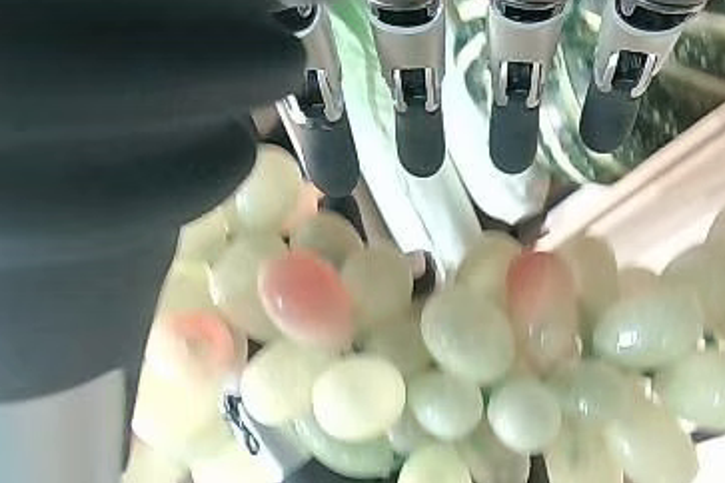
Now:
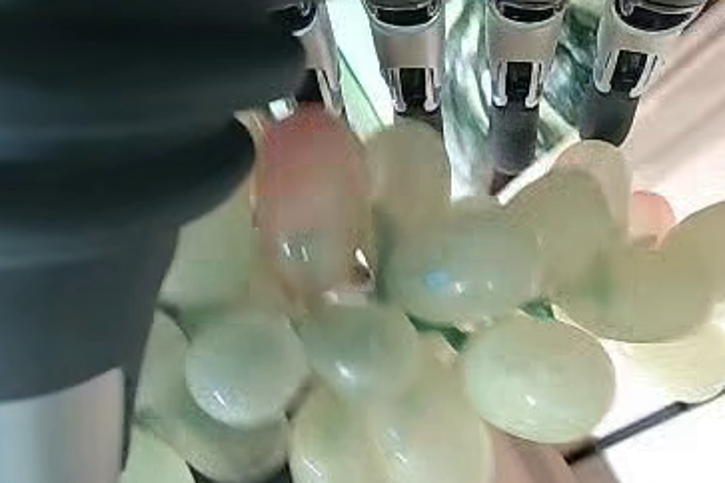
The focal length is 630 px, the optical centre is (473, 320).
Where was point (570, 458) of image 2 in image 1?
hidden
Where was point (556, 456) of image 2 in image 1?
hidden
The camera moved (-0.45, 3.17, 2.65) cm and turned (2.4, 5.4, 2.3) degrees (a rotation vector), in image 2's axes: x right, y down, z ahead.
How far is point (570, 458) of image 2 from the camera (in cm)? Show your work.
Same point in image 1: hidden, so can't triangulate
Depth ≈ 49.1 cm
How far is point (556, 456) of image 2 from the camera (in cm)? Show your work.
Same point in image 1: hidden, so can't triangulate
Depth ≈ 48.7 cm
